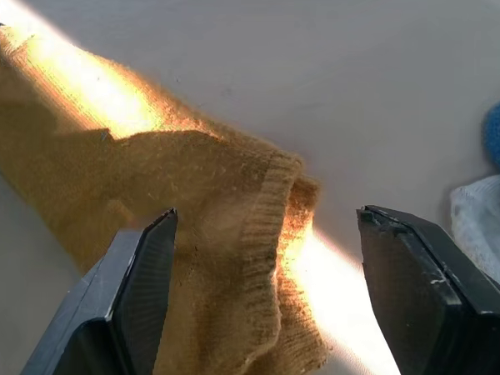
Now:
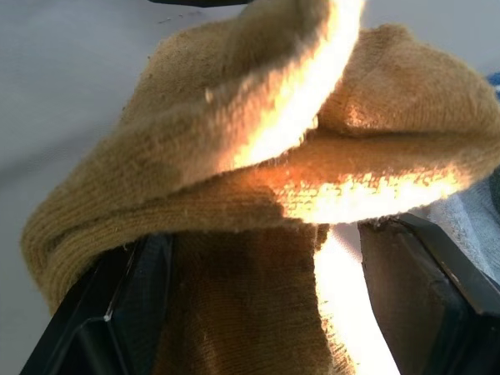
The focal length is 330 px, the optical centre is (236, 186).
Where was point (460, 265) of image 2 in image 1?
on the gripper
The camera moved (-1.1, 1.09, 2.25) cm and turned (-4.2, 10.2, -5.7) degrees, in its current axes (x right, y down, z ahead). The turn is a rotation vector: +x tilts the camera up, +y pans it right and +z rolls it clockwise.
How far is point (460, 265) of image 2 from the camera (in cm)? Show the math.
Match in image 1: it moves with the camera, so can't triangulate
Estimated depth ≈ 6.2 cm
